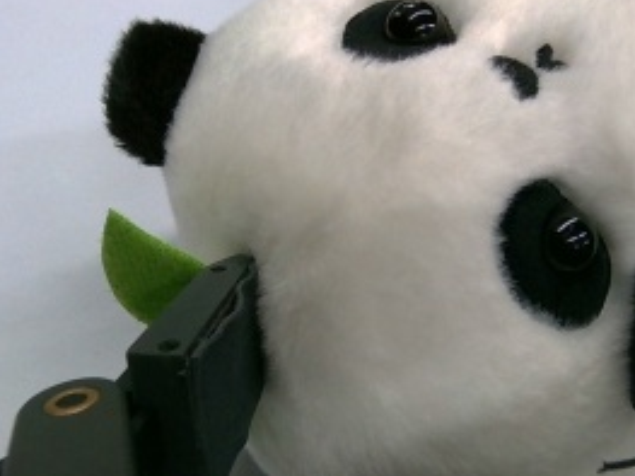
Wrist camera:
If I want to set a napkin beside the plush panda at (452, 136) on the side away from the green felt leaf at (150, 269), which side of the plush panda is that in the image, left or right? Right.
If this image were projected onto a thin screen and watched from behind the screen, would the plush panda appear to the left or right of the green felt leaf? Left.
In normalised coordinates running from -1 at the left edge to +1 at the right edge, is the black ear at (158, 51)'s horizontal coordinate positive or negative? Negative.
